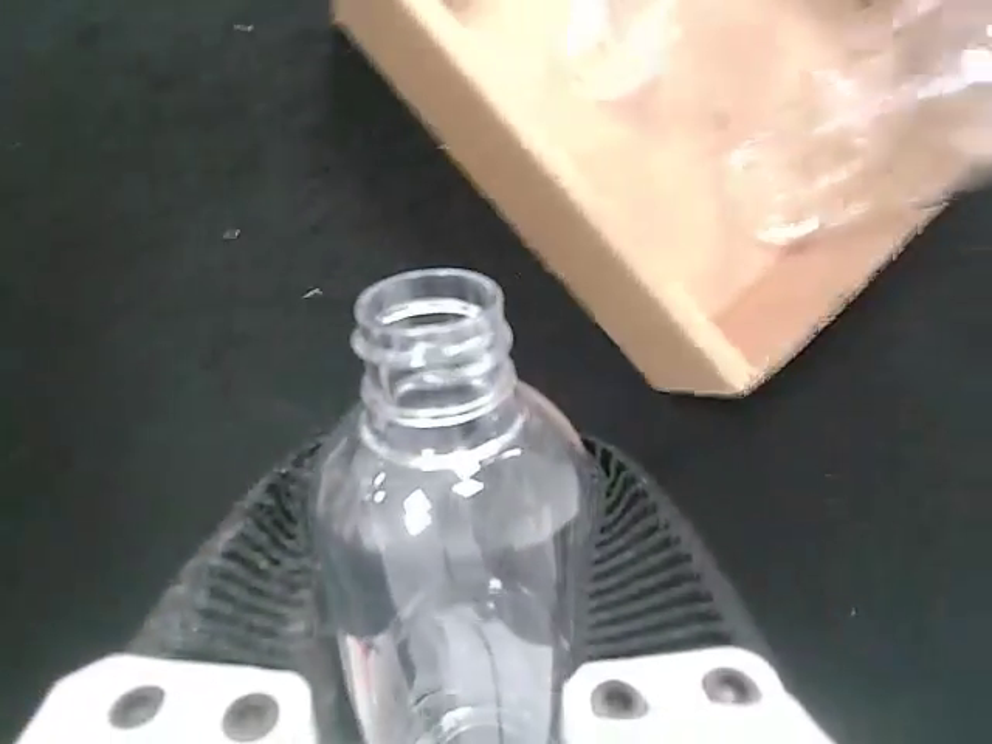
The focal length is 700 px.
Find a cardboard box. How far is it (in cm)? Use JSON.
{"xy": [459, 65], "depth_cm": 16.7}
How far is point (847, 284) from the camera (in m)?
0.183
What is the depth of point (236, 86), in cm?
20.8
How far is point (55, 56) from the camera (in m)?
0.198
